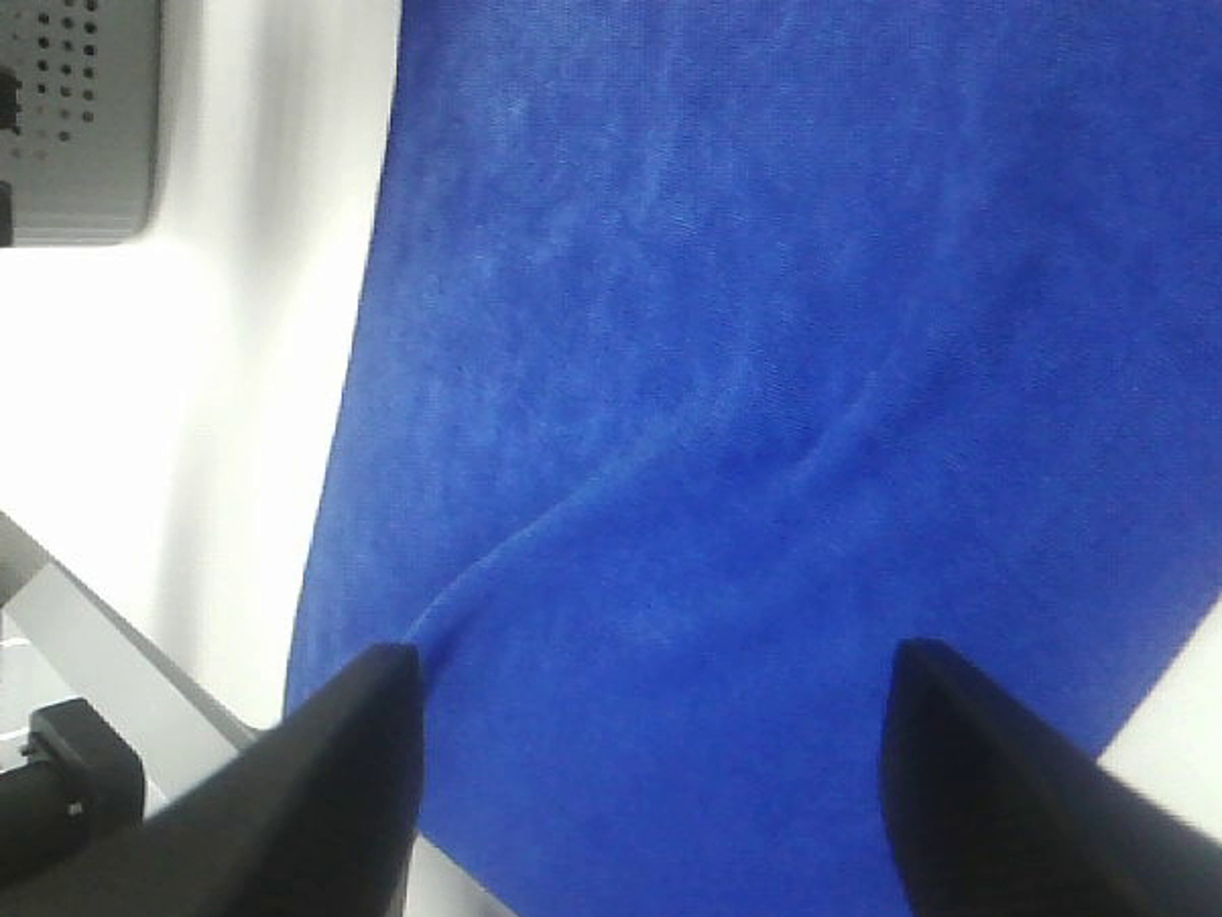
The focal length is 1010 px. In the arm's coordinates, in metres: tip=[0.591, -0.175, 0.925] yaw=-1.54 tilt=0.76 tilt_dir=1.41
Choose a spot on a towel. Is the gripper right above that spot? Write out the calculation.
Towel: pixel (816, 407)
Where the gripper would land: (1138, 460)
Error right in the image ~ -0.090 m
Error up in the image ~ 0.002 m
Image right, in the arm's axes = (cos(yaw), sin(yaw)) = (cos(-1.54), sin(-1.54)) = (0.031, -1.000)
Image up, in the arm's axes = (-sin(yaw), cos(yaw)) = (1.000, 0.031)
Move = error right * image right + error up * image up = -0.090 * (0.031, -1.000) + 0.002 * (1.000, 0.031) = (-0.001, 0.090) m
Goal = tip + move = (0.591, -0.175) + (-0.001, 0.090) = (0.590, -0.085) m
Length of the move = sqrt((-0.001)**2 + 0.090**2) = 0.090 m
Lined up (within 0.02 m)? 0.090 >= 0.02, so no
